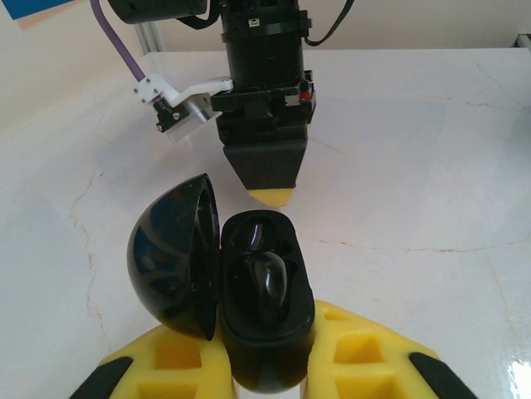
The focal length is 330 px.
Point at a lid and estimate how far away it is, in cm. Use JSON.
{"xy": [174, 241], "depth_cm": 7.4}
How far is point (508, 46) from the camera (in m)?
0.552
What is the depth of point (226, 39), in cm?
22.8
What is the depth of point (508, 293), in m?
0.209
